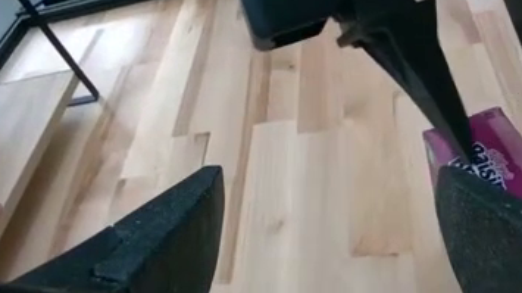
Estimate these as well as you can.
> Is the pink raisin bran box at (x=505, y=164) beyond where the jaws end up after a 5 inches advance along their pointing direction? Reply YES or NO.
NO.
> Lateral offset direction of the pink raisin bran box at (x=505, y=164) relative to the TCP: left or right?
Right, that's it.
